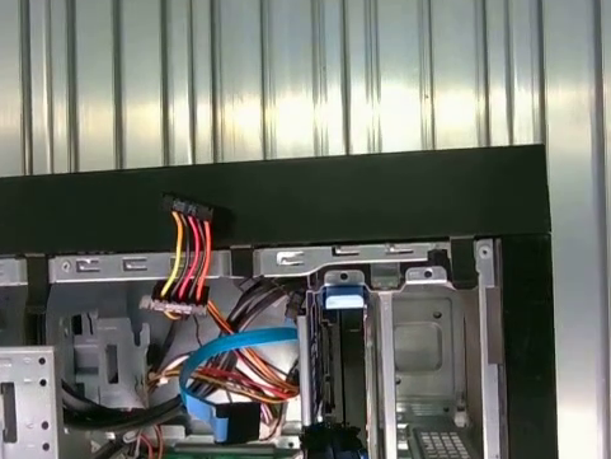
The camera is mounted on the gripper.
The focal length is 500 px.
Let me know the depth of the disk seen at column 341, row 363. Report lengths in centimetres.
22.4 cm

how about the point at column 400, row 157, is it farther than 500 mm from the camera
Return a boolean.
false

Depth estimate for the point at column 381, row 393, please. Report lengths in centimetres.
22.3 cm

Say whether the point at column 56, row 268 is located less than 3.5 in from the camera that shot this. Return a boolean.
false

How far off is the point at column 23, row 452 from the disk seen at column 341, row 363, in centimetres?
15.4 cm

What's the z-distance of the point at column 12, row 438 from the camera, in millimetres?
228 mm

